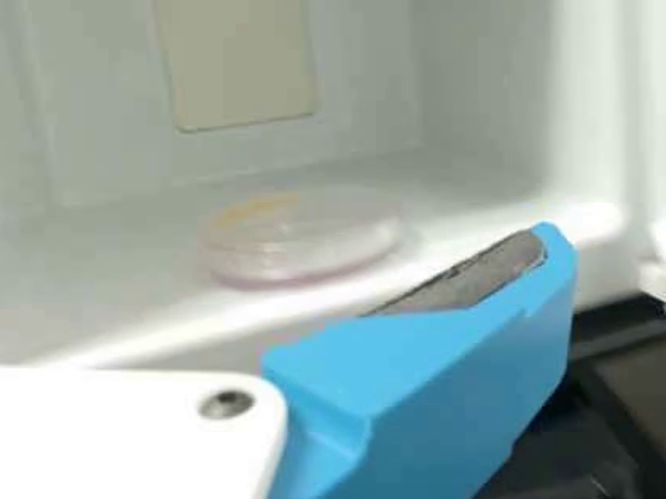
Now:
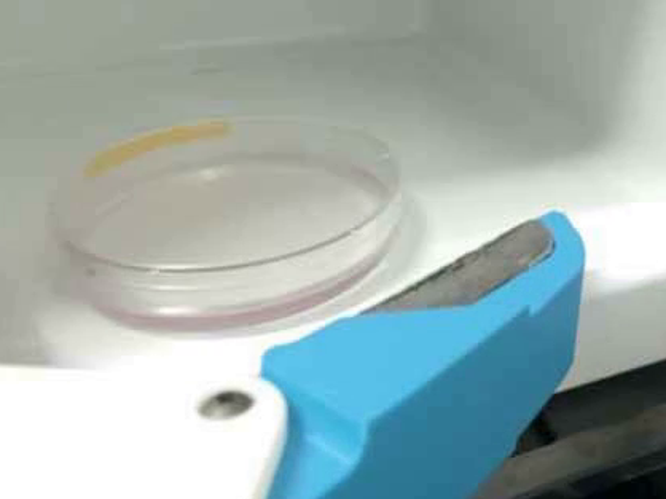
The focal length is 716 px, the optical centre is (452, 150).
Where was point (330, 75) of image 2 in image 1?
[353, 177]
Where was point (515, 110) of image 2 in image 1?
[482, 180]
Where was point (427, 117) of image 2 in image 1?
[421, 190]
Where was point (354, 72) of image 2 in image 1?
[370, 173]
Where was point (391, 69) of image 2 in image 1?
[396, 168]
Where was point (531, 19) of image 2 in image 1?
[487, 119]
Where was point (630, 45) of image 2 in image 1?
[543, 119]
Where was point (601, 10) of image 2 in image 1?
[524, 102]
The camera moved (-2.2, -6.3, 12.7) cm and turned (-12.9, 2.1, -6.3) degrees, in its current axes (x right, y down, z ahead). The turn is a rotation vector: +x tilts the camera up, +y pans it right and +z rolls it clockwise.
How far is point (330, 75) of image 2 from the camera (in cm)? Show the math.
Same point in image 1: (353, 177)
Lens distortion: small
With the camera's turn undone = (353, 177) rotated by (12.9, -2.1, 6.3) degrees = (331, 1)
Parallax in y = 1 - 75 = -74 px
Pixels from centre = 1 - 150 = -149 px
Depth = (focal length * move down - pixels from centre * move ahead) / parallax = (716 * (-6.3) - (-149) * 12.7) / (-74) = (-4510.8 - (-1892.3)) / (-74) = -2618.5 / (-74) = 35.4 cm
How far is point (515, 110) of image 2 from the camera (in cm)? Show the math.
Same point in image 1: (482, 180)
Lens distortion: small
With the camera's turn undone = (482, 180) rotated by (12.9, -2.1, 6.3) degrees = (461, 19)
Parallax in y = 19 - 110 = -91 px
Pixels from centre = 19 - 150 = -131 px
Depth = (focal length * move down - pixels from centre * move ahead) / parallax = (716 * (-6.3) - (-131) * 12.7) / (-91) = (-4510.8 - (-1663.7)) / (-91) = -2847.1 / (-91) = 31.3 cm
